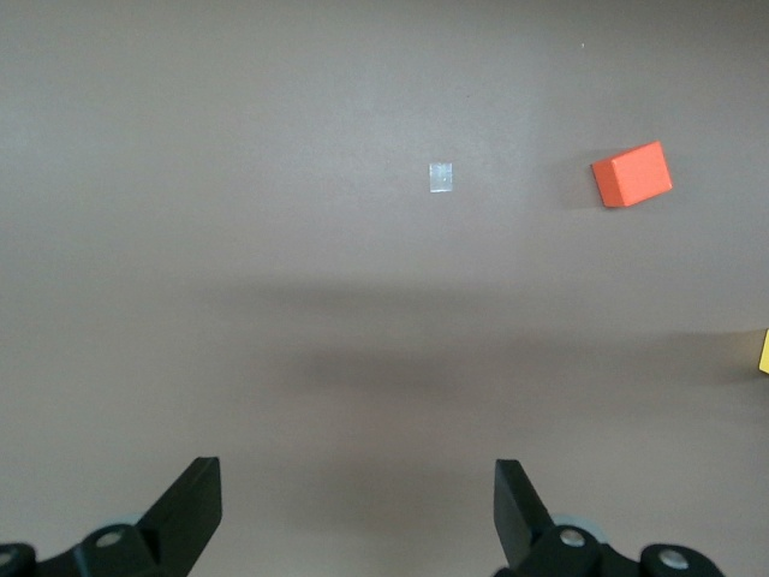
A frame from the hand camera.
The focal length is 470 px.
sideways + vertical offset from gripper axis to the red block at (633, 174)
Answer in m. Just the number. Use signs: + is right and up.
+0.250, +0.152
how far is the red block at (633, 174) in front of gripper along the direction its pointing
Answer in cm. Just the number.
30.2
